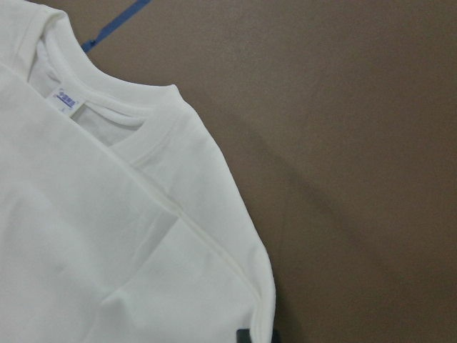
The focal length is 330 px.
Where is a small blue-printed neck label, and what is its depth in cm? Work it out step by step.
Pixel: (64, 99)
Edges: (56, 108), (74, 91)
Apparent span = √((74 − 56)² + (108 − 91)²) = 25 px
Actual span ≈ 2.1 cm
Distance from the camera = focal length × actual span / apparent span = 330 × 2.1 / 25 = 27.7 cm
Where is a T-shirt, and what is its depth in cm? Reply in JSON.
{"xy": [131, 243], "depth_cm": 24.6}
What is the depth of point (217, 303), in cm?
21.4
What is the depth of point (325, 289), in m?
0.211
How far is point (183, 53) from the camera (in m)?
0.278
